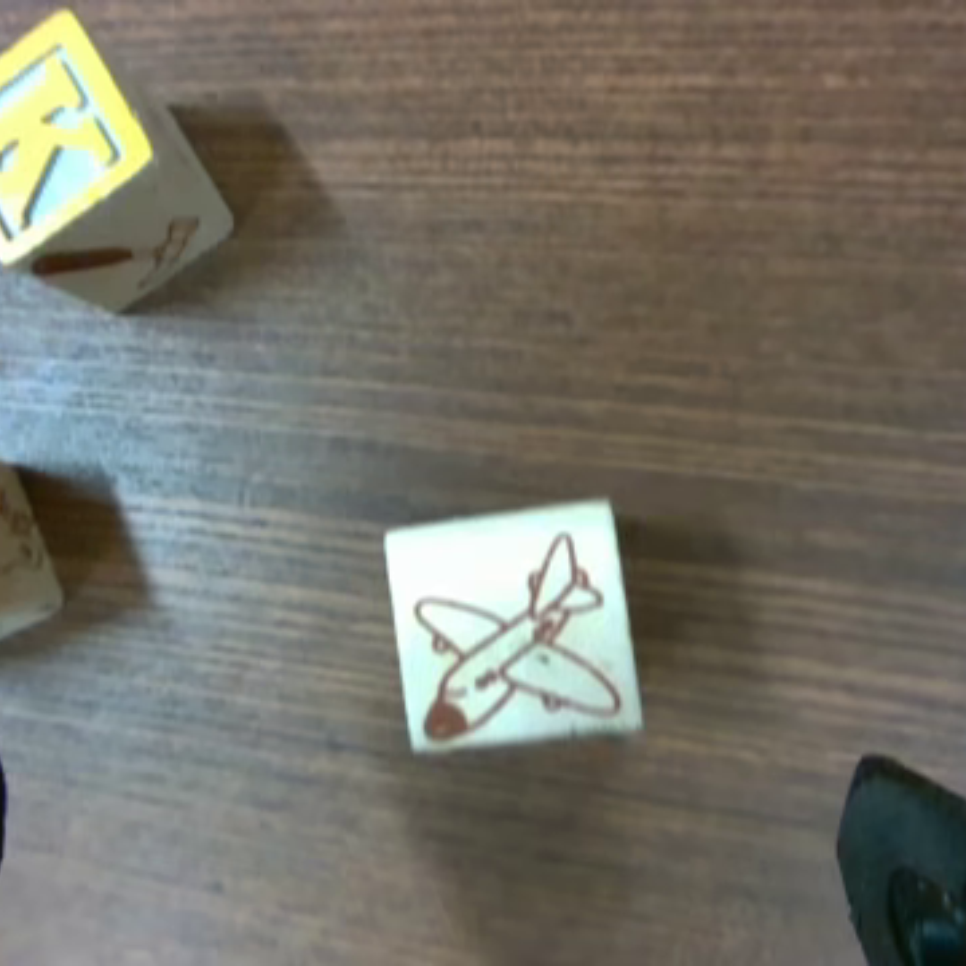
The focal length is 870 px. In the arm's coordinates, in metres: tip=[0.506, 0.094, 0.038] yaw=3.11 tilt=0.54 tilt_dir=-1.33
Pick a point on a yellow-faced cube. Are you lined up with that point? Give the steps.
Yellow-faced cube: at (89, 191)
Spot straight below the gripper: (444, 762)
Error right in the picture ≈ -0.054 m
Error up in the picture ≈ 0.079 m
Picture right, in the arm's axes = (cos(yaw), sin(yaw)) = (cos(3.11), sin(3.11)) = (-1.000, 0.032)
Picture up, in the arm's axes = (-sin(yaw), cos(yaw)) = (-0.032, -1.000)
Move = error right × picture right + error up × picture up = -0.054 × (-1.000, 0.032) + 0.079 × (-0.032, -1.000) = (0.051, -0.081) m
New position = tip + move = (0.506, 0.094) + (0.051, -0.081) = (0.557, 0.013) m
Distance to move = √(0.051² + (-0.081)²) = 0.096 m
Lined up (within 0.02 m)? 0.096 ≥ 0.02, so no
